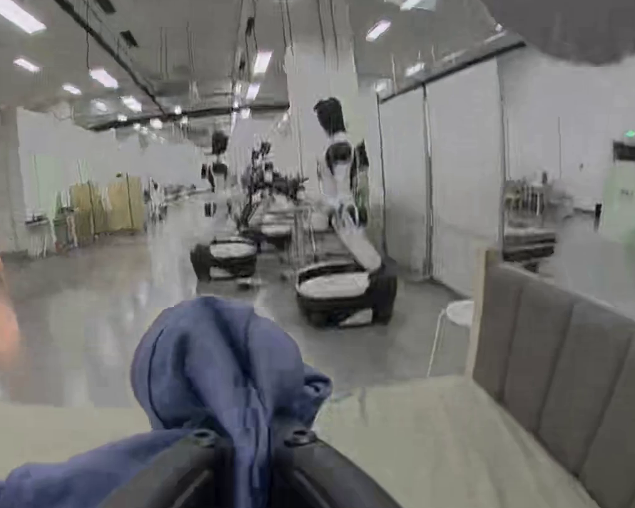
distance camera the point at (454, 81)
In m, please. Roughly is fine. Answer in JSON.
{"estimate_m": 2.50}
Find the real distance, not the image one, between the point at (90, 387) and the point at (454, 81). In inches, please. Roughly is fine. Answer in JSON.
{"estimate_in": 131}
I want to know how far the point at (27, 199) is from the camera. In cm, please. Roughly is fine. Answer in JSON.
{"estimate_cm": 507}
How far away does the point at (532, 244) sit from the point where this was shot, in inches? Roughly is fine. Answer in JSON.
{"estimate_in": 129}
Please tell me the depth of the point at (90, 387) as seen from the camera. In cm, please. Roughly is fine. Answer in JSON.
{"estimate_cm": 170}
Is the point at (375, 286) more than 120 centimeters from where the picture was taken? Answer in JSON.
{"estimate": true}
